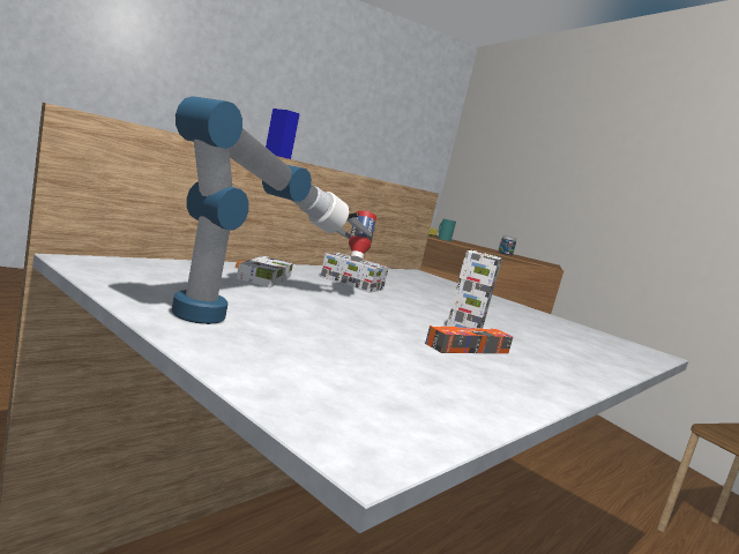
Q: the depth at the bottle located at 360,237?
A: roughly 4.2 feet
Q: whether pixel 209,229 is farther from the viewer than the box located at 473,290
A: no
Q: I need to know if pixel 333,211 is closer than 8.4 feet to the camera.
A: yes
